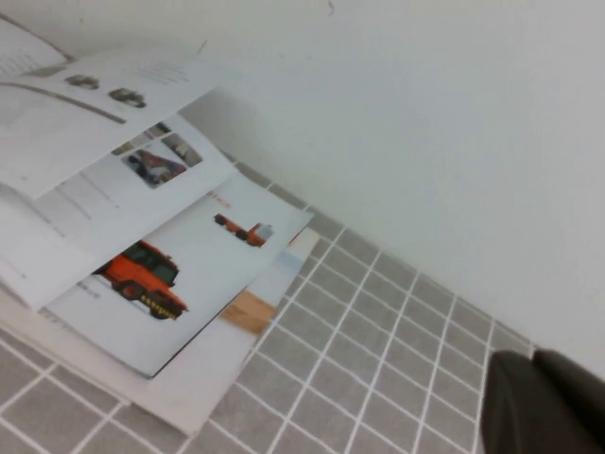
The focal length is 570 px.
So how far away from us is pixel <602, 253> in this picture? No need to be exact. 55 cm
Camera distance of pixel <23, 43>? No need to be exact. 59 cm
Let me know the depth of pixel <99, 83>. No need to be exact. 48 cm
